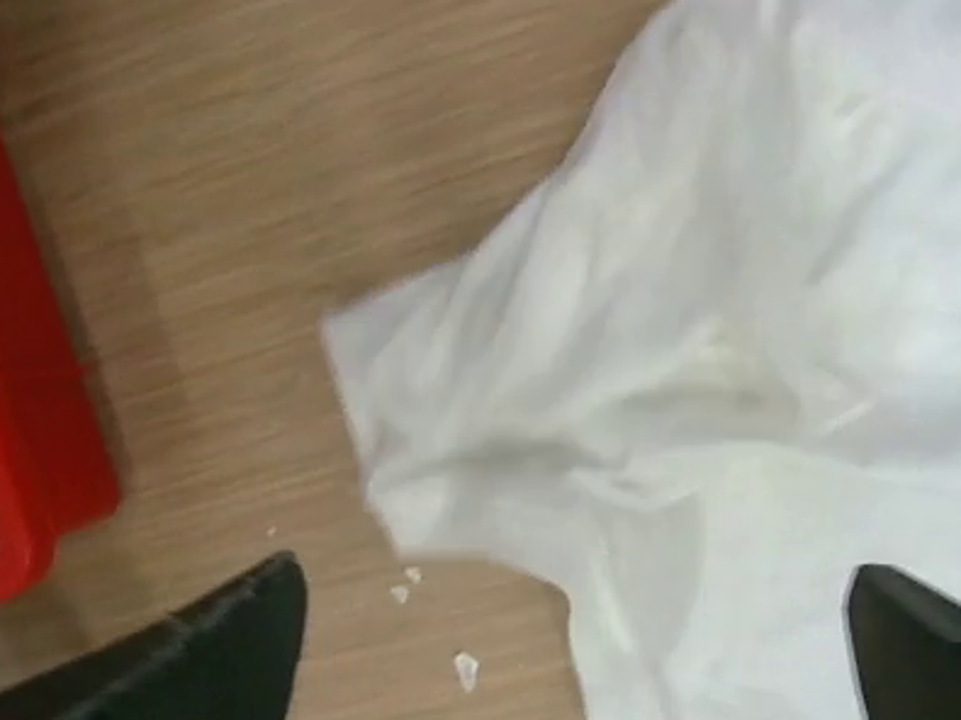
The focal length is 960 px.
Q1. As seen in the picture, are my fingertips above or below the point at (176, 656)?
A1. Above.

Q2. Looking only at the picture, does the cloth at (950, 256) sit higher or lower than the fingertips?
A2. Higher.

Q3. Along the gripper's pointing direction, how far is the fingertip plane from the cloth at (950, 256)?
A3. 7.4 inches.

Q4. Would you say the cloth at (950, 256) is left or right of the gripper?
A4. Right.

